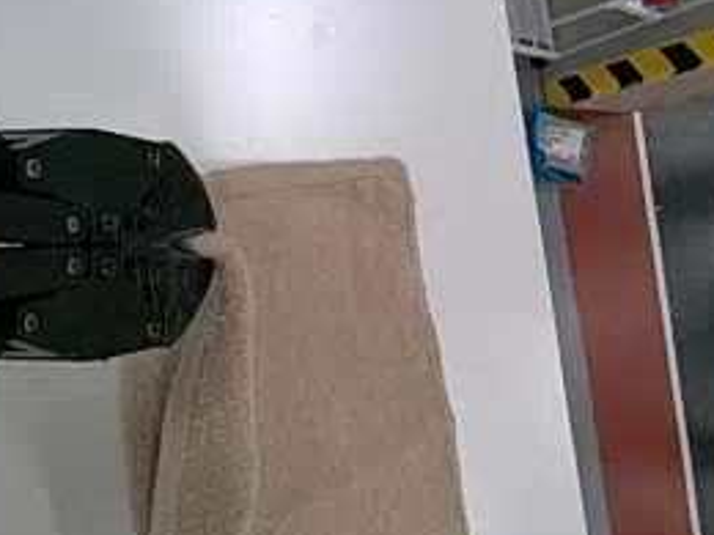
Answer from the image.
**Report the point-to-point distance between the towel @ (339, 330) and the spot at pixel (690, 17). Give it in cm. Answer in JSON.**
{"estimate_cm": 187}

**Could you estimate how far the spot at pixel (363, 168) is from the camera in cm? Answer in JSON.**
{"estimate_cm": 41}

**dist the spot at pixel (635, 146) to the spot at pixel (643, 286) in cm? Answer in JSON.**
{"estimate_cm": 68}

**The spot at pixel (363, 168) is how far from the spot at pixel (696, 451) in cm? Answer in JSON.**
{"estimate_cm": 327}

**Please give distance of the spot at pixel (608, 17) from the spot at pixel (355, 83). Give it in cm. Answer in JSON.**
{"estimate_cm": 183}

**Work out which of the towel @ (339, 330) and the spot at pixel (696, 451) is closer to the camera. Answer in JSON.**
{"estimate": "towel @ (339, 330)"}

